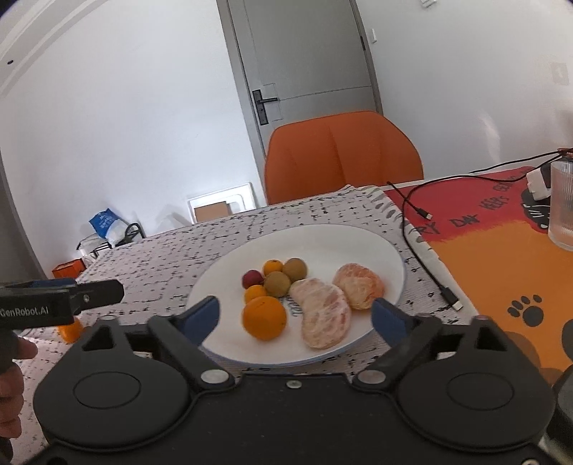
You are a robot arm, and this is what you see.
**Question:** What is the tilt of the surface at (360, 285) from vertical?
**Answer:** approximately 65°

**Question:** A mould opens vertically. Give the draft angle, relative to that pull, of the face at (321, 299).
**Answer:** approximately 70°

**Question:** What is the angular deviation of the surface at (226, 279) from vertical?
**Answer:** approximately 51°

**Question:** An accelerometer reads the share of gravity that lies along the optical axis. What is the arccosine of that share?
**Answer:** approximately 66°

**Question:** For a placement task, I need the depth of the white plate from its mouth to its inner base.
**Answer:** approximately 0.035 m

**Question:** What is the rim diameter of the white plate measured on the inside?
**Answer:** approximately 0.191 m

